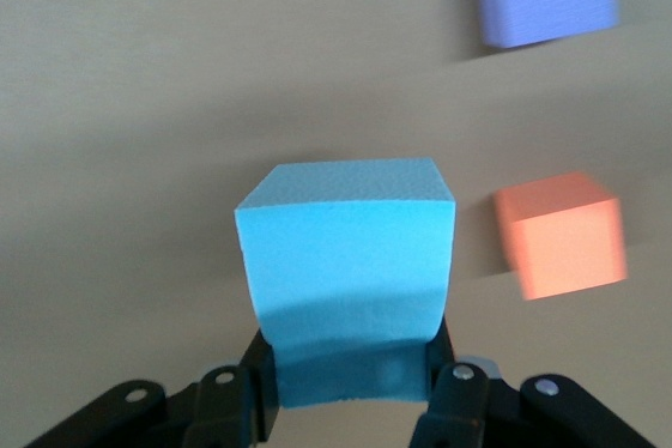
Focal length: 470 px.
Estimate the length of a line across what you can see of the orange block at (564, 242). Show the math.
Actual size: about 7.9 cm
Endpoints: (551, 178), (574, 290)
Size in the image = sqrt((574 - 551)^2 + (290 - 178)^2) = 114 px
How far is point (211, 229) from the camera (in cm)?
35.5
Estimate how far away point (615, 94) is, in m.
0.323
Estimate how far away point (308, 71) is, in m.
0.319
